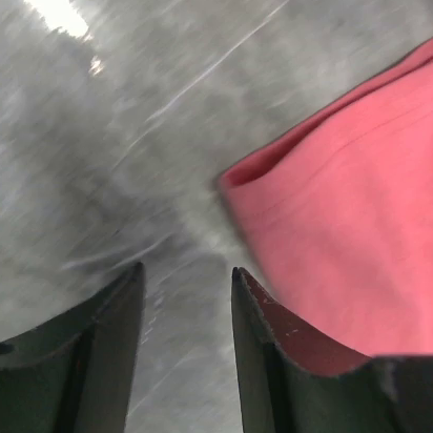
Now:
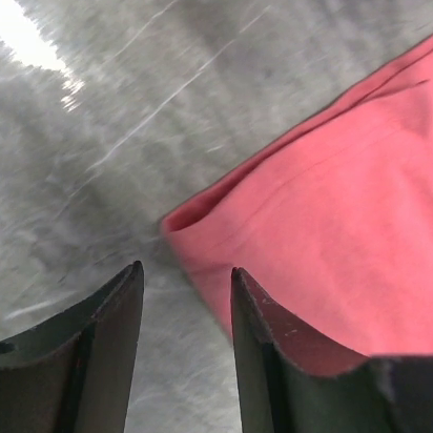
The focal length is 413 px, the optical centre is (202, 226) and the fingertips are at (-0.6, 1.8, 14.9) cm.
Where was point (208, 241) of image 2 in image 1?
[265, 201]
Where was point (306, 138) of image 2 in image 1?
[372, 96]
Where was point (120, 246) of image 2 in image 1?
[176, 201]
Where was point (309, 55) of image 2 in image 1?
[383, 5]
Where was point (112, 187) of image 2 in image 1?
[173, 138]
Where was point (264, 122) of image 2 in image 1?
[331, 77]
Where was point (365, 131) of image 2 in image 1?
out of view
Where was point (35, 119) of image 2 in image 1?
[99, 61]
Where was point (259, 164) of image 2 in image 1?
[322, 122]
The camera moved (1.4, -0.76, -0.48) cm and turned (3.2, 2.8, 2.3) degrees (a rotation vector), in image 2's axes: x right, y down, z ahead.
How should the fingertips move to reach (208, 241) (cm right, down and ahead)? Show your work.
Same point in image 1: (265, 201)
Lens distortion: small
Corrected for the turn = (265, 201) rotated by (-3.2, -2.8, -2.3) degrees = (244, 222)
Parallax in x = 244 - 208 = 36 px
Pixels from centre = 244 - 202 = 42 px
Depth = (focal length * move right - pixels from centre * move ahead) / parallax = (413 * 1.4 - 42 * (-0.48)) / 36 = (578.2 - (-20.16)) / 36 = 598.36 / 36 = 16.6 cm
Right of the camera = (x - centre x) * depth / focal length = (208 - 202) * 16.6 / 413 = 0.2 cm
Down from the camera = (y - centre y) * depth / focal length = (241 - 226) * 16.6 / 413 = 0.6 cm
Offset = (right, down, depth) - fingertips = (0.2, 0.6, 16.6) - (-0.6, 1.8, 14.9) = (0.8, -1.2, 1.7) cm
Between the fingers? no
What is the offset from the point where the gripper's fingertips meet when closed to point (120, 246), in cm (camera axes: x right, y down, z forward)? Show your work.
Same point in image 1: (176, 201)
Lens distortion: small
Corrected for the turn = (176, 201) rotated by (-3.2, -2.8, -2.3) degrees = (155, 226)
Parallax in x = 155 - 120 = 35 px
Pixels from centre = 155 - 202 = -47 px
Depth = (focal length * move right - pixels from centre * move ahead) / parallax = (413 * 1.4 - (-47) * (-0.48)) / 35 = (578.2 - 22.56) / 35 = 555.64 / 35 = 15.9 cm
Right of the camera = (x - centre x) * depth / focal length = (120 - 202) * 15.9 / 413 = -3.2 cm
Down from the camera = (y - centre y) * depth / focal length = (246 - 226) * 15.9 / 413 = 0.8 cm
Offset = (right, down, depth) - fingertips = (-3.2, 0.8, 15.9) - (-0.6, 1.8, 14.9) = (-2.6, -1.0, 1.0) cm
Between the fingers? maybe
